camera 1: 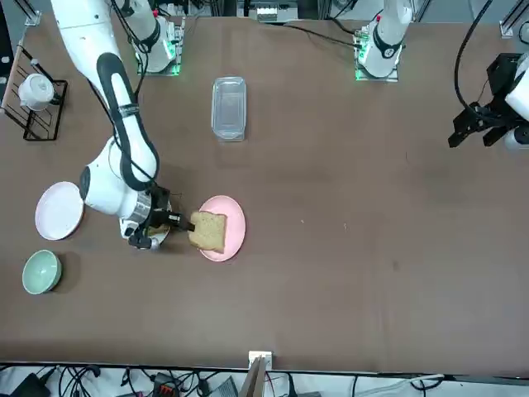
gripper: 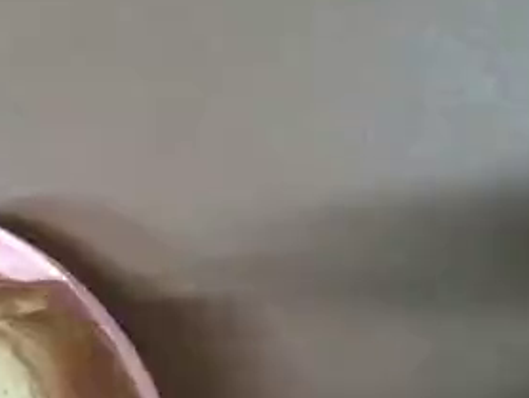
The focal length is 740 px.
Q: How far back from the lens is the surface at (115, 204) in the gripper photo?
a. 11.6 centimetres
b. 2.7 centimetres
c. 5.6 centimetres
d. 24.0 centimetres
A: d. 24.0 centimetres
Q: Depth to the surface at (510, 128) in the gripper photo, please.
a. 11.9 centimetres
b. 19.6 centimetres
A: b. 19.6 centimetres
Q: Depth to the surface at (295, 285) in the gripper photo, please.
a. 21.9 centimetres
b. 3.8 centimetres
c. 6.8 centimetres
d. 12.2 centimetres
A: a. 21.9 centimetres
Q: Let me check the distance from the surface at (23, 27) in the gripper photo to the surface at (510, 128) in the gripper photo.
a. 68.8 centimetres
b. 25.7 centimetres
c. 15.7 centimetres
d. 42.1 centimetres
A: c. 15.7 centimetres
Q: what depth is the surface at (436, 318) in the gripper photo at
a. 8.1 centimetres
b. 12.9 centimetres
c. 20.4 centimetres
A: c. 20.4 centimetres
